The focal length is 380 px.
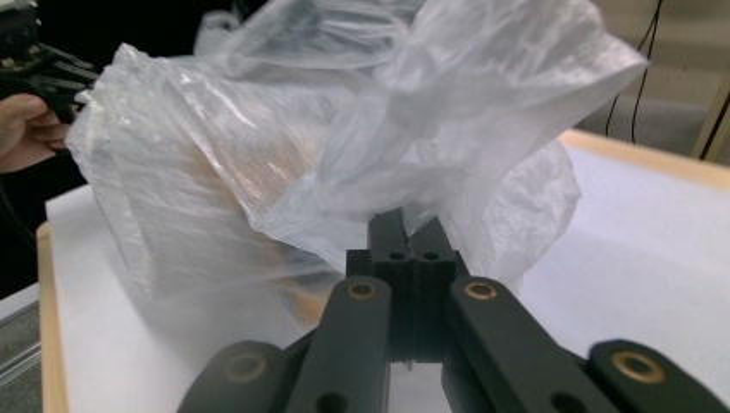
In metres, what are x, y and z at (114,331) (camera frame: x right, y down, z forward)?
(-0.222, 0.112, 0.330)

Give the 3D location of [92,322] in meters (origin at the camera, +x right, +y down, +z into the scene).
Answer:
(-0.253, 0.108, 0.344)

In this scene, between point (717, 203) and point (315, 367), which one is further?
point (717, 203)

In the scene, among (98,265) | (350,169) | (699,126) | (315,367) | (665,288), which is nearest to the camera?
(315,367)

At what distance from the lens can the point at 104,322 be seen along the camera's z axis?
0.341 m

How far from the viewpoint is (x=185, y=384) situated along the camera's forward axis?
27.6 cm

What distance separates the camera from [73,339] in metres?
0.331

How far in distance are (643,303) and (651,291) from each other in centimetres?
1.4

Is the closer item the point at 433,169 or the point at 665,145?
the point at 433,169

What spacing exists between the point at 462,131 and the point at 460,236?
0.127ft

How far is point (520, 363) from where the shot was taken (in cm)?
5.3

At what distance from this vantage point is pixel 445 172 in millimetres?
121

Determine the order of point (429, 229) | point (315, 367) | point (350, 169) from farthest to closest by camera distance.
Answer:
point (350, 169) → point (429, 229) → point (315, 367)

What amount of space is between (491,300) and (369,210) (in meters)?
0.065

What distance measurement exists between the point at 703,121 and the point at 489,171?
150.9 centimetres

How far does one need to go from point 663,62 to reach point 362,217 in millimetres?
1475

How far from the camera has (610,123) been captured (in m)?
1.444

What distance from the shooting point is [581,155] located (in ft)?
1.349

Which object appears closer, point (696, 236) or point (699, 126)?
point (696, 236)

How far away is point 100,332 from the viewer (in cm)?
33.2

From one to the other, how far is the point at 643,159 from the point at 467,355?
42.8cm

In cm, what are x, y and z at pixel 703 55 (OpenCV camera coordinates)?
(100.1, -44.4, 110.0)

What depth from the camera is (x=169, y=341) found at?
0.309 meters
